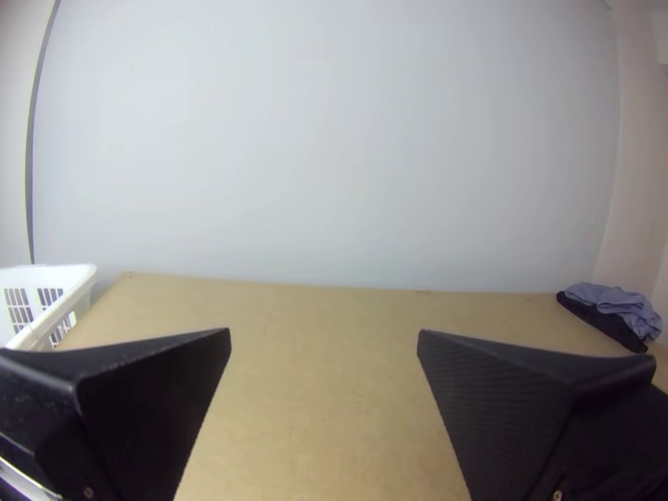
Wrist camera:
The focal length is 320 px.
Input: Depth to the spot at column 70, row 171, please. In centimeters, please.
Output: 53.5 cm
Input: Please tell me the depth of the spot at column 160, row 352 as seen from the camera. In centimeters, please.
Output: 6.2 cm
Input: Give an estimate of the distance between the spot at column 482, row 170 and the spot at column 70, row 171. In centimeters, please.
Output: 99.3 cm
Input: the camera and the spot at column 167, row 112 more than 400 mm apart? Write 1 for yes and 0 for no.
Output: 1
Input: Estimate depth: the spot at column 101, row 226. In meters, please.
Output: 0.584 m
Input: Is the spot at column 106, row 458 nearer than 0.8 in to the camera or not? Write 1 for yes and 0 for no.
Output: 0
